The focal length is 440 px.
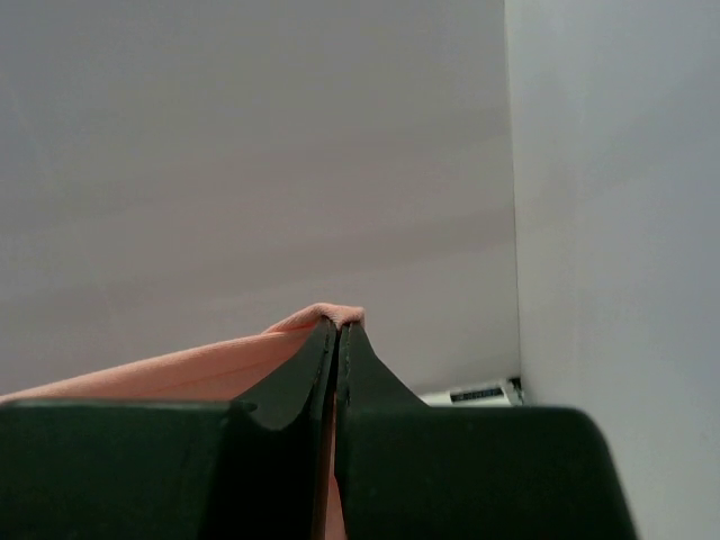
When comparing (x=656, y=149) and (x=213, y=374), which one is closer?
(x=213, y=374)

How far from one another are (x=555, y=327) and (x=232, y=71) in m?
0.68

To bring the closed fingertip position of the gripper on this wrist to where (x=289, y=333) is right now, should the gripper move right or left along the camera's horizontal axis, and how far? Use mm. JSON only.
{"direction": "left", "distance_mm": 18}

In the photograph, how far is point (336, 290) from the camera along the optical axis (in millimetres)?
882

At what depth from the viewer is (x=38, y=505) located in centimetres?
3.0

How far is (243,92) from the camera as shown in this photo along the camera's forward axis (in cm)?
73.3

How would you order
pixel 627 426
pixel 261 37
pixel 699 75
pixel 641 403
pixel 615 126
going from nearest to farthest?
pixel 699 75, pixel 615 126, pixel 641 403, pixel 627 426, pixel 261 37

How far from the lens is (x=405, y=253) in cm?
85.5

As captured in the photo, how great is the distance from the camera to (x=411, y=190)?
80.6 centimetres

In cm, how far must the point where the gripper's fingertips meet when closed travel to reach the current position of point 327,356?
4.4

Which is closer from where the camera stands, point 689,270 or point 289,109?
point 689,270

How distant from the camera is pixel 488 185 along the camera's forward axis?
0.81 metres

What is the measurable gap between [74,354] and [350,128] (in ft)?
2.43

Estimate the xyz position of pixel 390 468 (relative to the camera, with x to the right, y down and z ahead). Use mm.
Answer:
(2, 14, 31)

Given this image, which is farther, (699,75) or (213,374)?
(699,75)

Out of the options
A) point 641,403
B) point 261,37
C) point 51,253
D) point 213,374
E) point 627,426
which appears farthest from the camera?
point 51,253

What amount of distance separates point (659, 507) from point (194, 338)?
81.8 centimetres

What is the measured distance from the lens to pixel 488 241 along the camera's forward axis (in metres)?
0.85

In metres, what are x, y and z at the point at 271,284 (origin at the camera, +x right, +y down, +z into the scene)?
(-0.175, 0.014, 0.872)

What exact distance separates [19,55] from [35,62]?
2.4 centimetres

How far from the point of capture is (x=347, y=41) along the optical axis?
0.71 metres

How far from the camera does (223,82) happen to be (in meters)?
0.73

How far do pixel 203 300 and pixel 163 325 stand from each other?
0.10m

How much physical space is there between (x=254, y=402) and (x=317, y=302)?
81.7cm

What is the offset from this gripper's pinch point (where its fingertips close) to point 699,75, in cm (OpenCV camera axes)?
(27.5, -17.6, 19.7)

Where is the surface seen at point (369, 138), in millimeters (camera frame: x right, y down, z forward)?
(16, -240, 768)

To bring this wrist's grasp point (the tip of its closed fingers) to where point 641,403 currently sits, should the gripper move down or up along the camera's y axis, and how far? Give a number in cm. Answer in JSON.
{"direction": "down", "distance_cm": 13.0}
